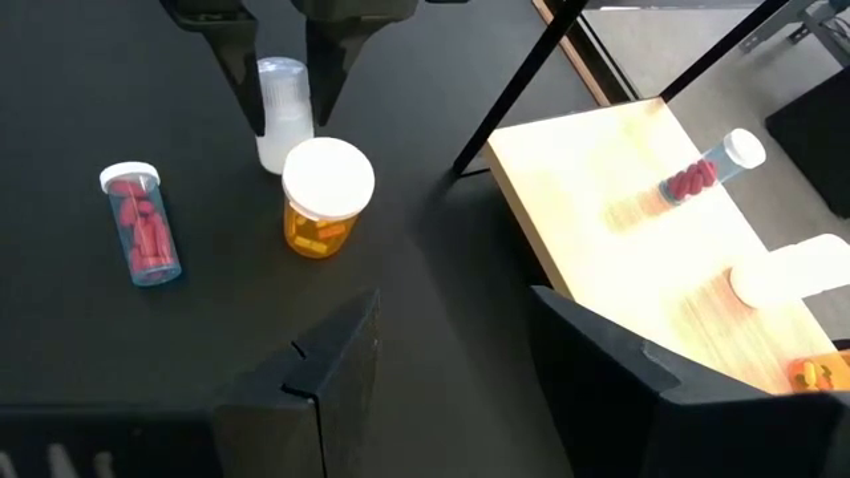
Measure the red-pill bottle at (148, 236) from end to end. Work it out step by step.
Actual size ~ 6.6 cm
Edges: (124, 162), (163, 282)
Size in the image = sqrt((163 - 124)**2 + (282 - 162)**2) = 126 px
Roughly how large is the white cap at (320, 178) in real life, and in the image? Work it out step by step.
Actual size ~ 4.4 cm
Edges: (282, 178), (373, 178)
Size in the image = 373 - 282 = 91 px
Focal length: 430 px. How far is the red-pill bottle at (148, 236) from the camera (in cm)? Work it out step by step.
Distance = focal length * actual size / size in the image = 430 * 6.6 / 126 = 22.5 cm
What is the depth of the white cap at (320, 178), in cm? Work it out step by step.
Distance = focal length * actual size / size in the image = 430 * 4.4 / 91 = 20.8 cm
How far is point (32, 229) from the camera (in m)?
0.219
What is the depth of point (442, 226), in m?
0.301
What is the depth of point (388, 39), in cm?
35.9
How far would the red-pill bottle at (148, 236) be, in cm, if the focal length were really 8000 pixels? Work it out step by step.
Distance = focal length * actual size / size in the image = 8000 * 6.6 / 126 = 419.0 cm
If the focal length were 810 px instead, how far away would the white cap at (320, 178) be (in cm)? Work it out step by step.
Distance = focal length * actual size / size in the image = 810 * 4.4 / 91 = 39.2 cm
